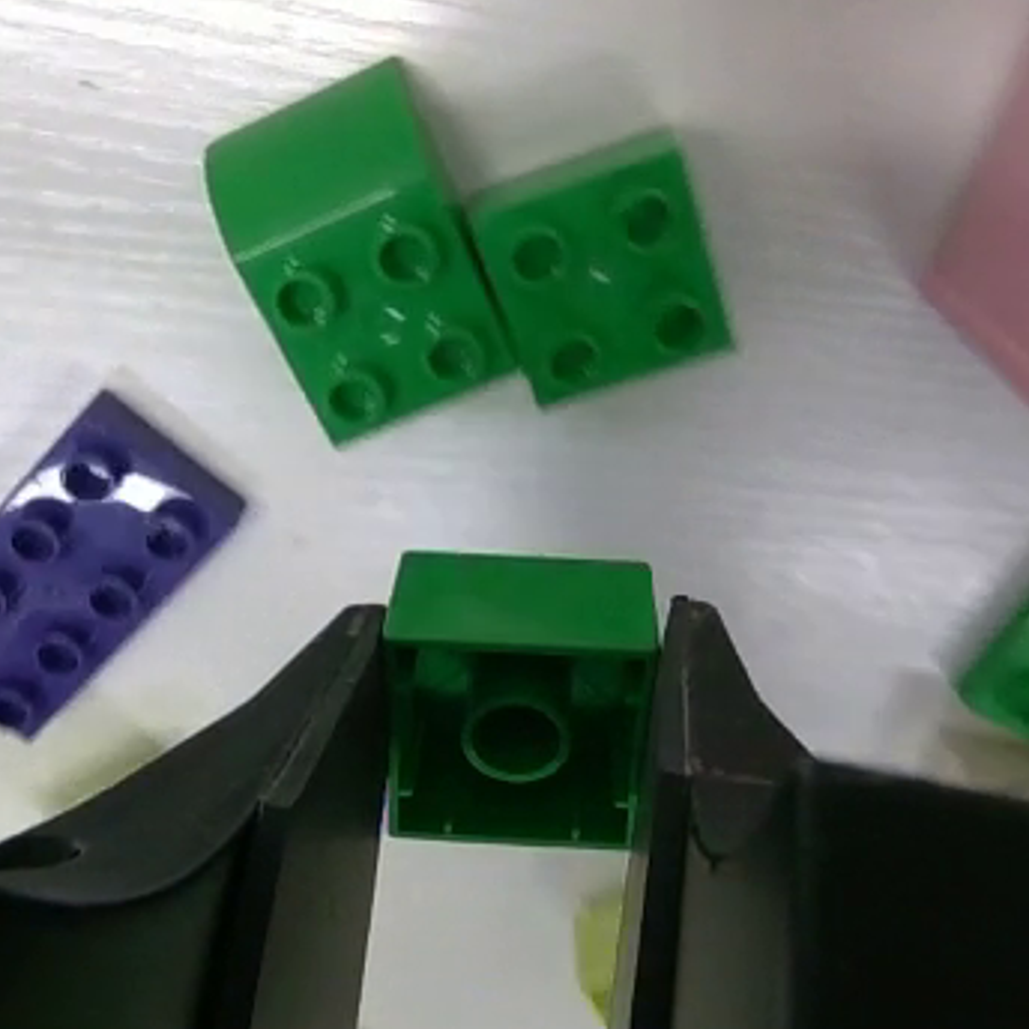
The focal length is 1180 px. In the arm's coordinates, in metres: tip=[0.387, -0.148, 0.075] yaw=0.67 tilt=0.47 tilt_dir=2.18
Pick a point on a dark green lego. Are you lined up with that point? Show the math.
Dark green lego: pixel (515, 743)
Spot straight below the gripper: (460, 641)
Offset right in the image ≈ 0.007 m
Offset up in the image ≈ -0.007 m
Image right, in the arm's axes = (cos(yaw), sin(yaw)) = (cos(0.67), sin(0.67)) = (0.784, 0.621)
Image up, in the arm's axes = (-sin(yaw), cos(yaw)) = (-0.621, 0.784)
Move = offset right × image right + offset up × image up = 0.007 × (0.784, 0.621) + (-0.007) × (-0.621, 0.784) = (0.010, -0.001) m
New position = tip + move = (0.387, -0.148) + (0.010, -0.001) = (0.397, -0.149) m
Length of the move = √(0.010² + (-0.001)²) = 0.010 m
Lined up (within 0.02 m)? 0.010 < 0.02, so yes
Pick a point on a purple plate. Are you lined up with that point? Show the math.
Purple plate: pixel (67, 563)
Spot straight below the gripper: (460, 641)
Offset right in the image ≈ -0.067 m
Offset up in the image ≈ -0.014 m, after correcting for the viewing angle (in raw pixels, the point is above the landing spot)
Image right, in the arm's axes = (cos(yaw), sin(yaw)) = (cos(0.67), sin(0.67)) = (0.784, 0.621)
Image up, in the arm's axes = (-sin(yaw), cos(yaw)) = (-0.621, 0.784)
Move = offset right × image right + offset up × image up = -0.067 × (0.784, 0.621) + (-0.014) × (-0.621, 0.784) = (-0.044, -0.053) m
New position = tip + move = (0.387, -0.148) + (-0.044, -0.053) = (0.343, -0.201) m
Length of the move = √((-0.044)² + (-0.053)²) = 0.069 m
Lined up (within 0.02 m)? 0.069 ≥ 0.02, so no
